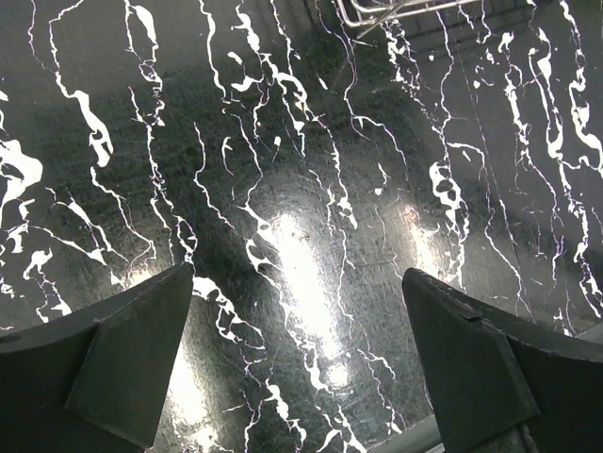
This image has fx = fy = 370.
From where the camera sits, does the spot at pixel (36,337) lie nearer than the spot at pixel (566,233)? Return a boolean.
true

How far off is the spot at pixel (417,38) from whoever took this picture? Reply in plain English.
The depth is 12.2 inches.

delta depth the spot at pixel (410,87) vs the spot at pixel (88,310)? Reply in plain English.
My estimate is 8.3 inches.

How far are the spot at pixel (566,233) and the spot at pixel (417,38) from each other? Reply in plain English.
That's roughly 9.1 inches.

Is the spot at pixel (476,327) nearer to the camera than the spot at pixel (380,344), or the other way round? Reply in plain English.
The spot at pixel (476,327) sits closer.

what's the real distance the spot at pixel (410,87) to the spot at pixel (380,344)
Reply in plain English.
~8.5 inches

